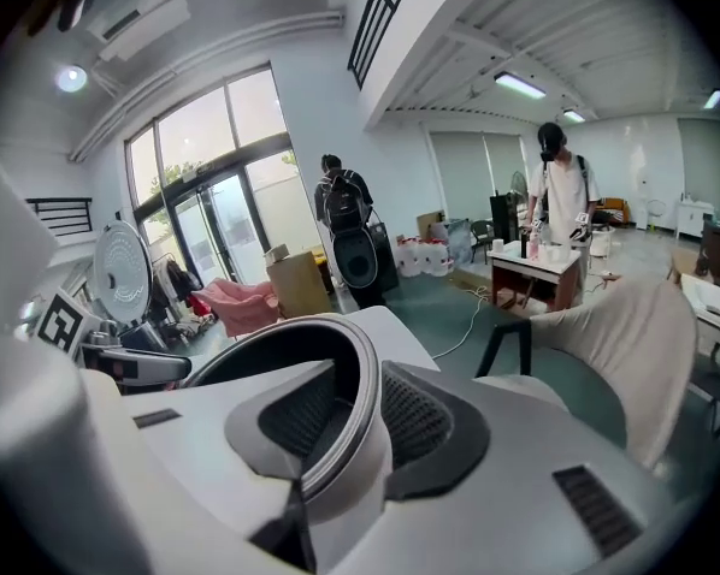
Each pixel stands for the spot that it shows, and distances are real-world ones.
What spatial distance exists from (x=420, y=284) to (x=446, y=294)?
1.394 feet

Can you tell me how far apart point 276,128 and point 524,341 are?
3.855 metres

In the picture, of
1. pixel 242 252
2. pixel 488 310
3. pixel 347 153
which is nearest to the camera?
pixel 488 310

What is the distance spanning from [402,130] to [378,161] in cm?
77.5

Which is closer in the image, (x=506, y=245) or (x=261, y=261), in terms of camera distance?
(x=506, y=245)

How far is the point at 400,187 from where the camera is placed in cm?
275.6

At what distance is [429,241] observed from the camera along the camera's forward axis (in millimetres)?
2573

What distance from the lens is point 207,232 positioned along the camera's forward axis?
2544 millimetres

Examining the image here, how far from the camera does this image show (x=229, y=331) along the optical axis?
5.167ft

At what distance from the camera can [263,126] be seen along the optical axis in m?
2.189

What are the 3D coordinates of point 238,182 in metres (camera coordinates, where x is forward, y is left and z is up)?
(2.433, 2.041, 1.738)

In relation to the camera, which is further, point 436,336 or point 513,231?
point 513,231

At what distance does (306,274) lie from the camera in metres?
1.932

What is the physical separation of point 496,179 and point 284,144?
4.389 meters

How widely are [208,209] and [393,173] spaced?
127.07 inches

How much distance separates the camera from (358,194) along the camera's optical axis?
1.193 m

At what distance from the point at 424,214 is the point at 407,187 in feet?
1.867

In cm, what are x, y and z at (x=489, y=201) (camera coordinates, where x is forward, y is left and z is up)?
(322.9, -283.5, 183.2)

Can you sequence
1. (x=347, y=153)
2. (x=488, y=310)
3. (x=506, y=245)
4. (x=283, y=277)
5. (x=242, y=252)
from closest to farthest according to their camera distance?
(x=506, y=245), (x=488, y=310), (x=283, y=277), (x=347, y=153), (x=242, y=252)

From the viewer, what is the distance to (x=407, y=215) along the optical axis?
2.929m

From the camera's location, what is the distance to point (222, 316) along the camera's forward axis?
1499 millimetres

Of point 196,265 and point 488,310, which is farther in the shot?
point 196,265

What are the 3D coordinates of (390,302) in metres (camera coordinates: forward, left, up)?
(2.018, -0.342, -0.169)
